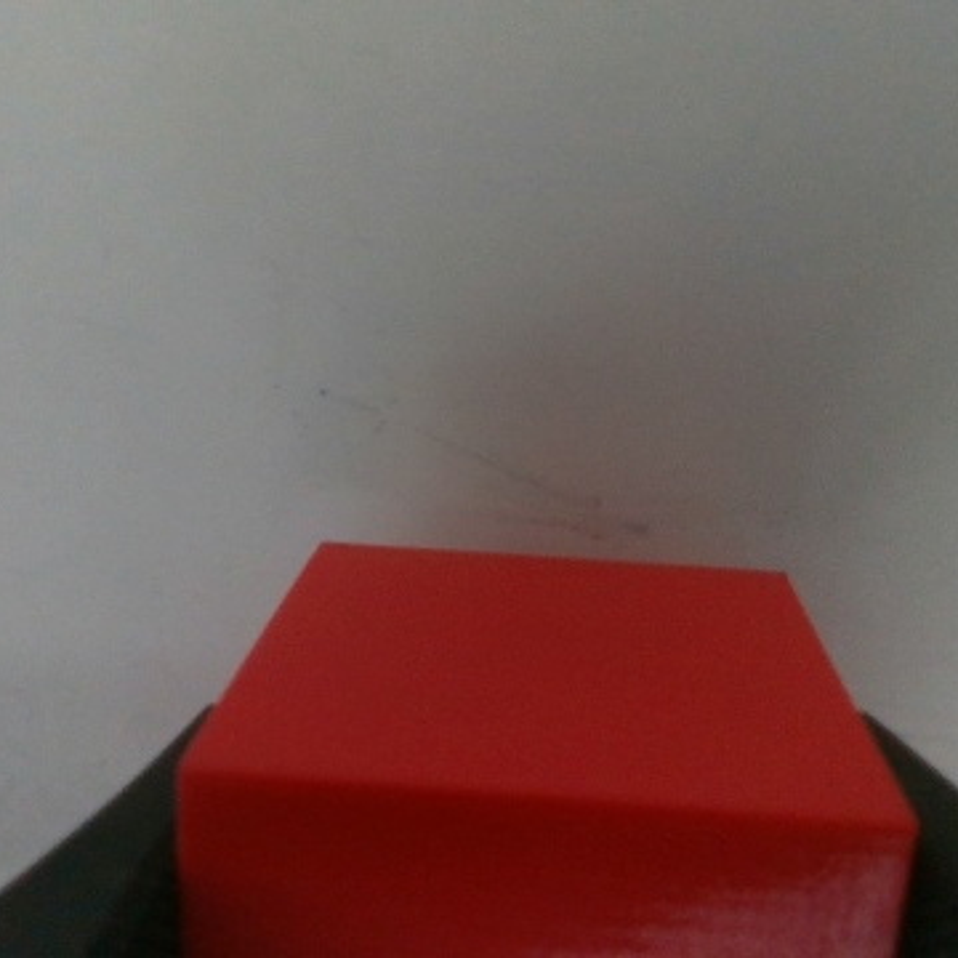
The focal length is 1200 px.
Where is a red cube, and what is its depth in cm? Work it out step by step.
Location: (530, 759)
Endpoints: (190, 751), (876, 751)
Size in pixels = 876 − 190 = 686 px
Physical size ≈ 5.4 cm
Depth = focal length × physical size / size in pixels = 1200 × 5.4 / 686 = 9.4 cm
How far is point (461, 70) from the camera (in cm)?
12.6
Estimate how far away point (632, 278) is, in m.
0.13
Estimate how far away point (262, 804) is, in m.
0.09
